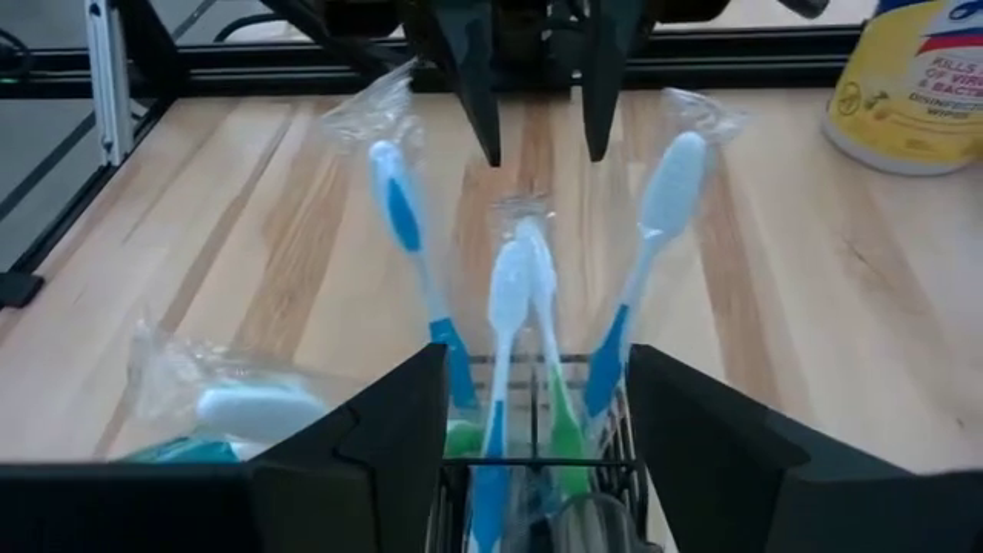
### Does the TCP fall short of the green toothbrush @ 569,444 after 0.02 m along its heading? Write 1 for yes and 0 for no.
1

### Does the TCP fall short of the blue toothbrush @ 670,198 after 0.1 m along its heading? Write 1 for yes and 0 for no.
0

### Q: in the gripper's frame, how should the end effector translate to align with the blue toothbrush @ 670,198? Report lengths in m. Positive means left and up.
(-0.038, 0.029)

### Looking at the image, how far left or right of the fingertips is the green toothbrush @ 569,444? Report lengths in m. Count left as positive.
-0.016

